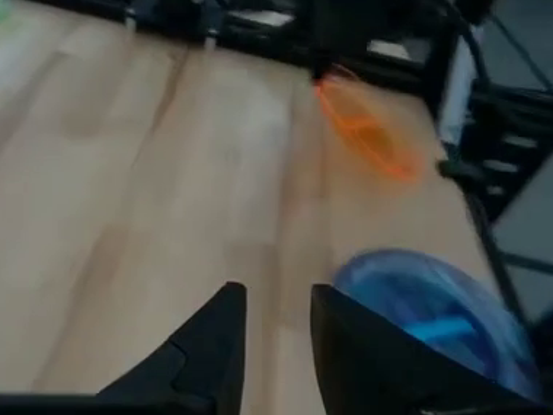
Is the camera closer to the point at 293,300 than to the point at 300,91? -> yes
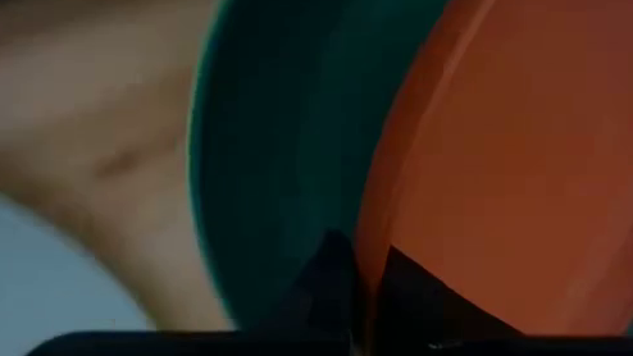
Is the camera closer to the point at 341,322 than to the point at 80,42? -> yes
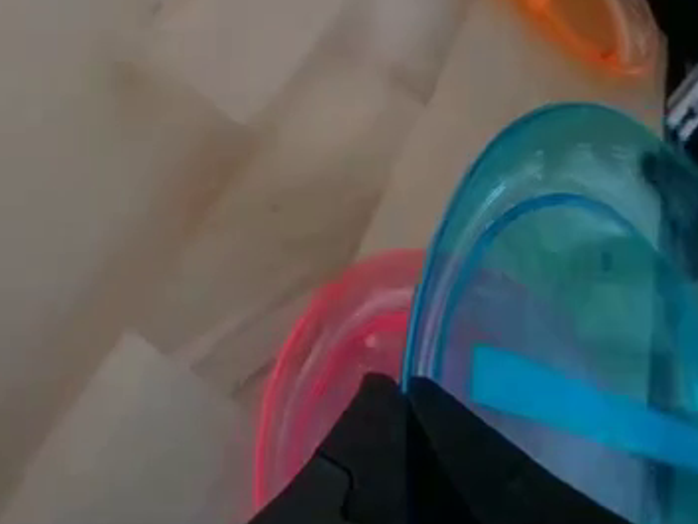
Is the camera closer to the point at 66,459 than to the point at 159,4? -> yes
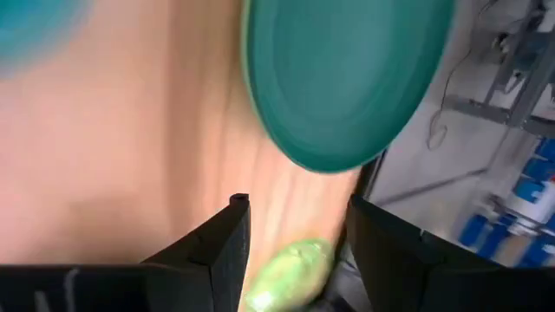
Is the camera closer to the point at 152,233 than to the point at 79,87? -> no
